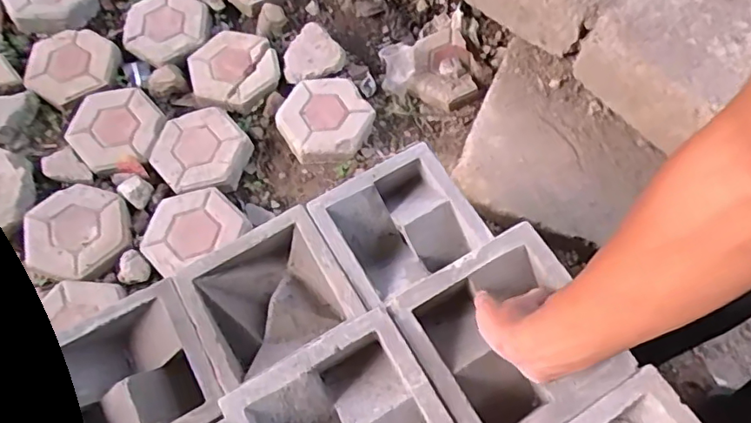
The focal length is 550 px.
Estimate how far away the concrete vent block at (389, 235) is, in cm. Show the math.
Endpoints: (337, 259), (458, 188)
Physical span ≈ 19.9 cm
Span in pixels = √((458 - 337)² + (259 - 188)²) = 140 px
Depth = focal length × physical span / span in pixels = 550 × 19.9 / 140 = 78.2 cm
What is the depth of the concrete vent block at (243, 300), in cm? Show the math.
Endpoints: (198, 338), (334, 257)
Physical span ≈ 21.1 cm
Span in pixels = √((334 - 198)² + (338 - 257)²) = 158 px
Depth = focal length × physical span / span in pixels = 550 × 21.1 / 158 = 73.4 cm
